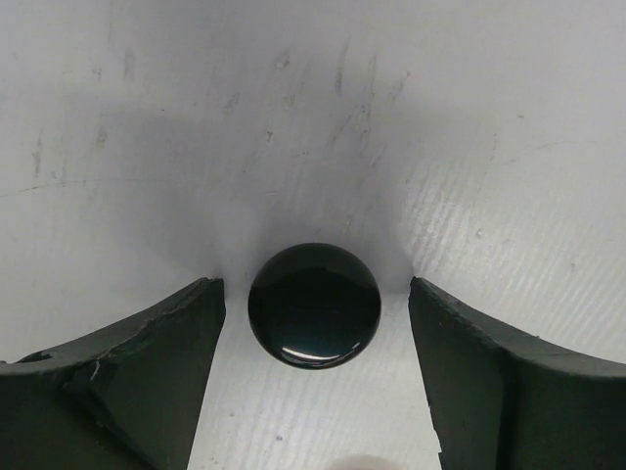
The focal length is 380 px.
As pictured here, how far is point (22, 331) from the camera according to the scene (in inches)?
6.15

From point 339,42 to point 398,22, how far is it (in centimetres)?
2.0

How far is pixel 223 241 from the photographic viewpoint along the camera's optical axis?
145 millimetres

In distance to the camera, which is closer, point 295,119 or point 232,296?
point 295,119

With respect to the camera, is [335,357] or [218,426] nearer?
[335,357]

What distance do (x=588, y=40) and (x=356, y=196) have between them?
0.091 metres

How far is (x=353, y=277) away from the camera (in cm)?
14.0

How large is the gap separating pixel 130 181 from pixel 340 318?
0.091 m

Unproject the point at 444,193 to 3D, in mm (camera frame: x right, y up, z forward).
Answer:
(48, 17, 140)

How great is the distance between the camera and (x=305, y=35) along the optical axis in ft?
0.406

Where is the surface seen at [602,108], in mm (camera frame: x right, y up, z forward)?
(100, 45, 132)

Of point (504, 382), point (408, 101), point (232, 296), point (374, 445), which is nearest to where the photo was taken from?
point (504, 382)

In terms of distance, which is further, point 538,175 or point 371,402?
point 371,402

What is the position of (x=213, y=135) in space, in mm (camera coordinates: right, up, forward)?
(-35, 36, 133)

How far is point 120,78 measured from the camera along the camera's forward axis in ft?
0.417

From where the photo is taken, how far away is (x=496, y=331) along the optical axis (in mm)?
90

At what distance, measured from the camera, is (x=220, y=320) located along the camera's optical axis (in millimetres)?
147

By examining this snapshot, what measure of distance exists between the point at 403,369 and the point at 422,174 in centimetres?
8.3

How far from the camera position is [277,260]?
0.140 metres

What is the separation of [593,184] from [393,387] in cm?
11.2

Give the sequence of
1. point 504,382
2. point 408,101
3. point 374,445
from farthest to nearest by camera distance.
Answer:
point 374,445
point 408,101
point 504,382

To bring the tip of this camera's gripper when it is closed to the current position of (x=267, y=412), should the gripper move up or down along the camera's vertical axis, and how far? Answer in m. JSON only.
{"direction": "down", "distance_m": 0.059}

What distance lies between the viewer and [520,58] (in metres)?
0.126

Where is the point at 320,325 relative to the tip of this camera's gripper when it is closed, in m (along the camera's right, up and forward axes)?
(0.002, -0.013, -0.011)

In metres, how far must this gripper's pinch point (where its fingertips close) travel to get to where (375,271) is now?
0.024

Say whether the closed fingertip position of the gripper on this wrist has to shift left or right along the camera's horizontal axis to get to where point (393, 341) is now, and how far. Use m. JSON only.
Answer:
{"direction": "right", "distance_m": 0.033}

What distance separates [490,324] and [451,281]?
0.058 metres
